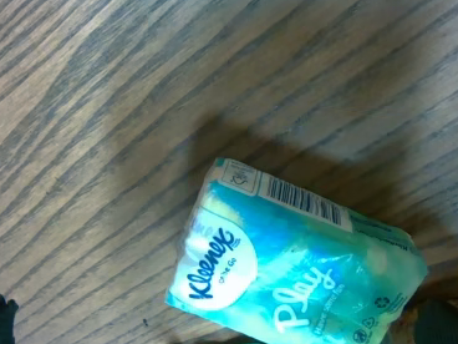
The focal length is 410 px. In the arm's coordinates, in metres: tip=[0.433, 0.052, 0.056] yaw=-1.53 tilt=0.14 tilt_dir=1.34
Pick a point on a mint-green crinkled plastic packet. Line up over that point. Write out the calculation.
Mint-green crinkled plastic packet: at (298, 272)
Going straight down, the gripper lands at: (238, 239)
Offset right in the picture ≈ 0.020 m
Offset up in the picture ≈ -0.010 m
Picture right, in the arm's axes = (cos(yaw), sin(yaw)) = (cos(-1.53), sin(-1.53)) = (0.041, -0.999)
Picture up, in the arm's axes = (-sin(yaw), cos(yaw)) = (0.999, 0.041)
Move = offset right × picture right + offset up × picture up = 0.020 × (0.041, -0.999) + (-0.010) × (0.999, 0.041) = (-0.009, -0.020) m
Target = tip + move = (0.433, 0.052) + (-0.009, -0.020) = (0.424, 0.032) m
Distance to move = √((-0.009)² + (-0.020)²) = 0.022 m
Already lined up (within 0.02 m)? 0.022 ≥ 0.02, so no
